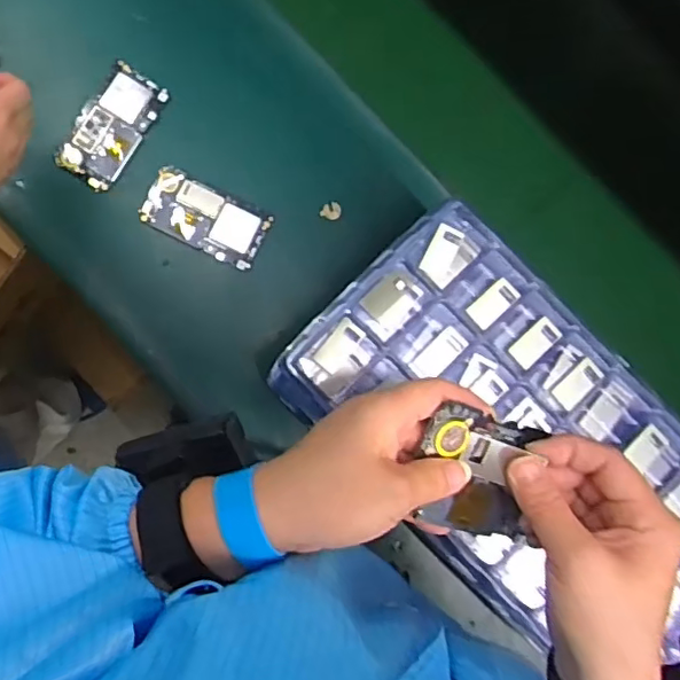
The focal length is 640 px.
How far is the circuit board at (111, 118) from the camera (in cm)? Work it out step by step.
Endpoints: (145, 77), (78, 178)
Physical size ~ 12.7 cm
Size in pixels = sqrt((145 - 78)**2 + (178 - 77)**2) = 121 px
Distance from the camera = focal length * physical size / size in pixels = 640 * 12.7 / 121 = 67.2 cm
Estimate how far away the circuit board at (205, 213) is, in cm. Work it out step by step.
Endpoints: (148, 191), (260, 246)
Physical size ~ 13.1 cm
Size in pixels = sqrt((260 - 148)**2 + (246 - 191)**2) = 125 px
Distance from the camera = focal length * physical size / size in pixels = 640 * 13.1 / 125 = 67.1 cm
